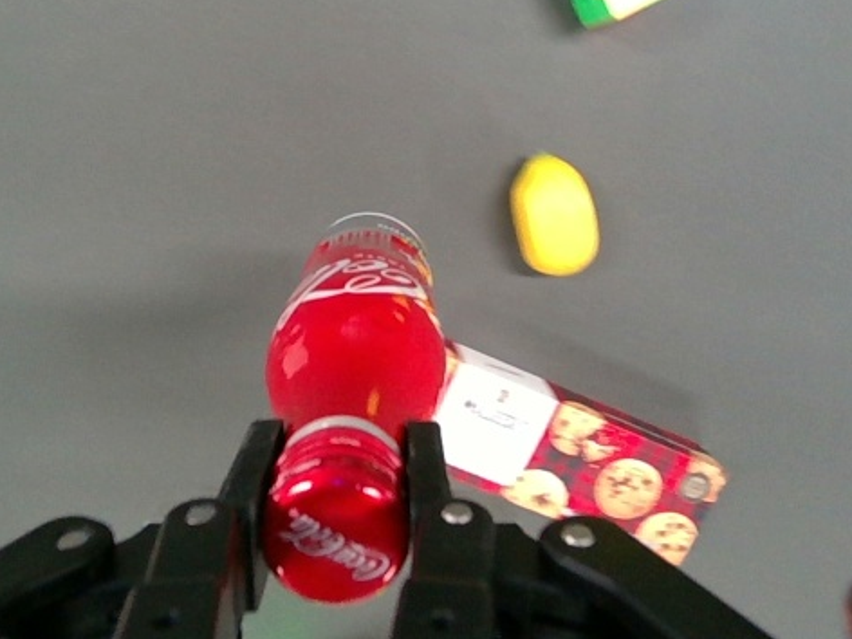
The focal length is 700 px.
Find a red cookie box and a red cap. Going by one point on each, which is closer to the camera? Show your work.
Red cookie box: at (529, 441), depth ~ 49.3 cm
Red cap: at (338, 509), depth ~ 12.8 cm
Compare the depths: 12.8 < 49.3
Closer: red cap
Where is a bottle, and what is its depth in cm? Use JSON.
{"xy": [358, 342], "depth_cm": 18.0}
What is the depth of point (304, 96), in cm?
47.9
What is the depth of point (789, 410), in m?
0.54
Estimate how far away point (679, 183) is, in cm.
50.5
